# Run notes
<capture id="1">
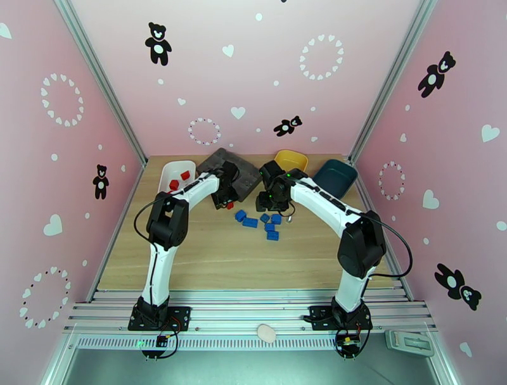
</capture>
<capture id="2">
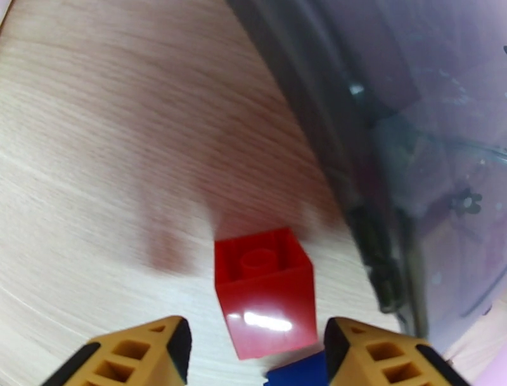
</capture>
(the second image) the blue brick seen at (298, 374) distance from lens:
0.13 metres
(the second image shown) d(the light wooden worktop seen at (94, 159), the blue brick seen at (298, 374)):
0.15 metres
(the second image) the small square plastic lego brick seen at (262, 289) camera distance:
0.08 metres
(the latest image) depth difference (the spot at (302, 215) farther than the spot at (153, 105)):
0.02 metres
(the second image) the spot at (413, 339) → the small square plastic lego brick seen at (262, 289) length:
0.05 metres
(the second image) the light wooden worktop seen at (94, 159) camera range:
0.09 metres
